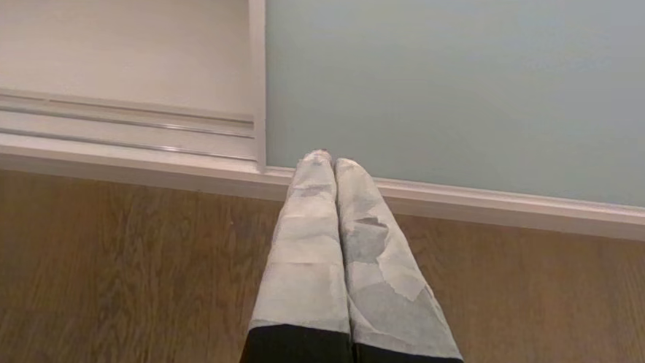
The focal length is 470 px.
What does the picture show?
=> A gripper with two fingers wrapped in whitish, tape-like material points toward a pale blue-green sliding panel above a brown wood-look floor.
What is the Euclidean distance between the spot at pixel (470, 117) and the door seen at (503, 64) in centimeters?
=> 8.4 cm
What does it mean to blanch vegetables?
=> Boil them briefly, then cool them in ice water.
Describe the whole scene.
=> Two gripper fingers covered in worn, whitish wrapping reach up from the bottom of the view, over a brown wood-grain floor. Ahead is a pale blue-green sliding panel with a light frame, and to its left is an opening with tracks along the bottom and a plain, light interior.
